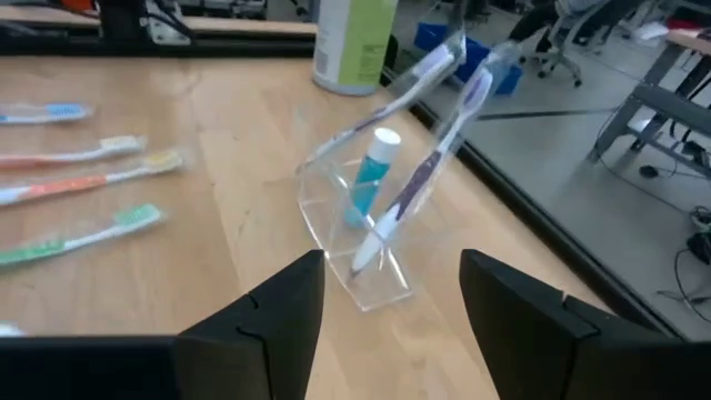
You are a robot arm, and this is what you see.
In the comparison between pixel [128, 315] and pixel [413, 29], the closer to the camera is pixel [128, 315].
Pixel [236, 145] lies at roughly 0.402 m from the camera.
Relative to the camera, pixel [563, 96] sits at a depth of 3.230 m.
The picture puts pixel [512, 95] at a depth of 3.030 m.
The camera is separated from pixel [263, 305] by 0.069 m.
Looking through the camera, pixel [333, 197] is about 0.369 m away.
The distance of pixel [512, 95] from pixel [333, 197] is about 3.116 m.
